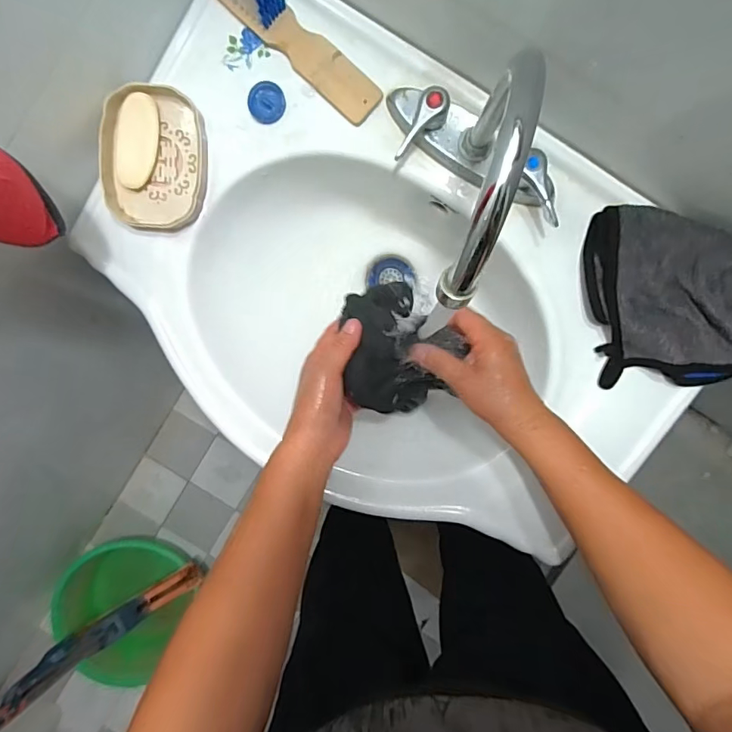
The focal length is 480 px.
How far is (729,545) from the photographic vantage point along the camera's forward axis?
4.070 feet

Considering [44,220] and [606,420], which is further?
[606,420]

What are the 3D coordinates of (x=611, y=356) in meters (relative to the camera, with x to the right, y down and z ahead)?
(0.238, -0.011, 0.475)

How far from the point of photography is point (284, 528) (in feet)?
1.24

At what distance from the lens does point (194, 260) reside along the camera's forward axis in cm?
49.0

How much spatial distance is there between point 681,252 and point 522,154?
27.3 cm

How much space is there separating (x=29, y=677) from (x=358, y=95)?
1.17m

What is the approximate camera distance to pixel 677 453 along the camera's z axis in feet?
4.01

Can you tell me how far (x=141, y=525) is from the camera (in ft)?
4.33

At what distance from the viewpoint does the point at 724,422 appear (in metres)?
1.20

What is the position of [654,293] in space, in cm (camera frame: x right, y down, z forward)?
(26.1, -6.7, 44.0)

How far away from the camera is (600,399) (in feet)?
1.59

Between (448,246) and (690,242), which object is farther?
(448,246)

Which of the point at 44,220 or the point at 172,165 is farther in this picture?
the point at 172,165

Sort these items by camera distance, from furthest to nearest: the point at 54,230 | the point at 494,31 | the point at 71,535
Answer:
1. the point at 71,535
2. the point at 494,31
3. the point at 54,230

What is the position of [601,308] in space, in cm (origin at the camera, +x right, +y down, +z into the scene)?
(22.0, -5.6, 45.3)

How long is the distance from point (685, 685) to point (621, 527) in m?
0.09

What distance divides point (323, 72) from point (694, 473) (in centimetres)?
127.8

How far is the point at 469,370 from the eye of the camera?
0.42m

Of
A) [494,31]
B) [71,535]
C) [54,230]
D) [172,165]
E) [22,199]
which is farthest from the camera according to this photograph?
[71,535]

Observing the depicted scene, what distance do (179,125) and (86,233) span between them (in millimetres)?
147

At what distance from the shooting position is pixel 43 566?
118.2 cm

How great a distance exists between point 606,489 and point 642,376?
0.538 feet
